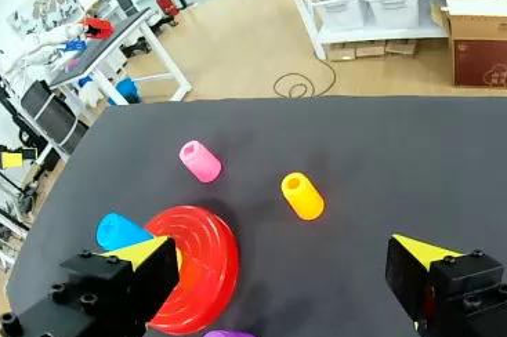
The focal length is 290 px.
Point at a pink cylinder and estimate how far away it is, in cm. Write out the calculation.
Position in the image: (199, 160)
Edges: (184, 145), (216, 177)
Size in pixels = √((216 - 184)² + (177 - 145)²) = 45 px
True size ≈ 6.5 cm
Distance = focal length × true size / size in pixels = 290 × 6.5 / 45 = 41.9 cm
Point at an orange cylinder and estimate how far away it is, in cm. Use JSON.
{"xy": [297, 188], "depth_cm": 29.0}
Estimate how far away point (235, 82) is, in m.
2.015
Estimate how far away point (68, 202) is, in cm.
54.5
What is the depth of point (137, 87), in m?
2.653
